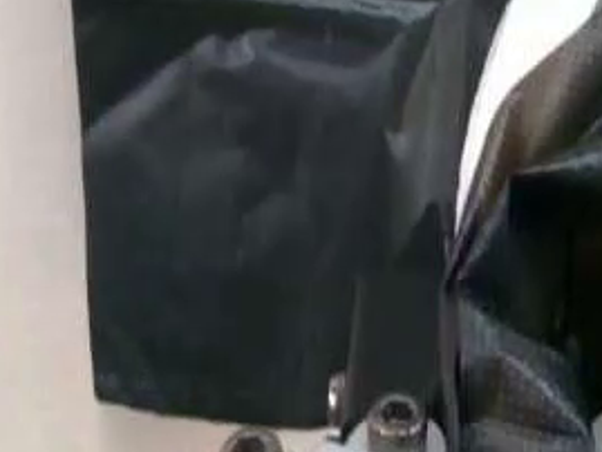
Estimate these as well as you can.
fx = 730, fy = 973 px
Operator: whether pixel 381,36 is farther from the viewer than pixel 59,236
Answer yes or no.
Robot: No.
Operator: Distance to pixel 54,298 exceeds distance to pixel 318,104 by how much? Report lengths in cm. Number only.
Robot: 9.7
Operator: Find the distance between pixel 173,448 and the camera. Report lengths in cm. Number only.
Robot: 43.0
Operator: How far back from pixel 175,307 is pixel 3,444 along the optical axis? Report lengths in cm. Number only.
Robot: 9.1
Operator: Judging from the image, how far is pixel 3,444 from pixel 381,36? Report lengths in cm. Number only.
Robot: 25.3
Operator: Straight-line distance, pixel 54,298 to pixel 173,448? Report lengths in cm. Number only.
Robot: 10.3
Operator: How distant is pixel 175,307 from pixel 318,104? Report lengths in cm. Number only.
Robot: 8.4
